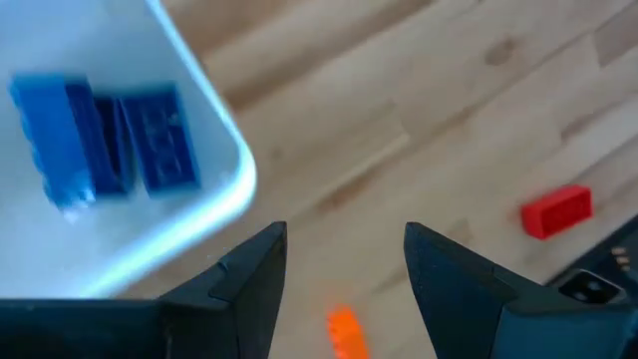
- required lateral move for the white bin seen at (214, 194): Left
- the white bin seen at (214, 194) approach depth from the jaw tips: 12.0 centimeters
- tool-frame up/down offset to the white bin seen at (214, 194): Down by 3.3 centimeters
